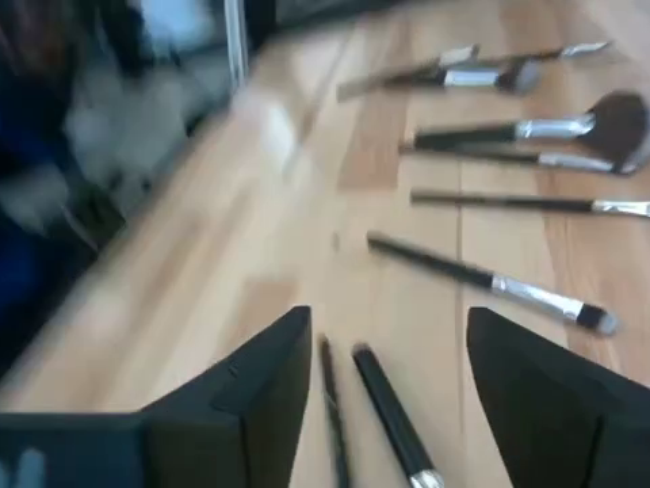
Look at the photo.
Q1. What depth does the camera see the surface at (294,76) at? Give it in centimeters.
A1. 51 cm.

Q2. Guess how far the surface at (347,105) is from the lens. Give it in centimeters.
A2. 41 cm.

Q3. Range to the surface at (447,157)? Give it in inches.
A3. 12 in.

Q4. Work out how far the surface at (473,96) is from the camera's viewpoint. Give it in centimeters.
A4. 35 cm.

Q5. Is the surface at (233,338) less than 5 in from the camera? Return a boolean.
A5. False

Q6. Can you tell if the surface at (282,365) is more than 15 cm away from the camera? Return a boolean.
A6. False

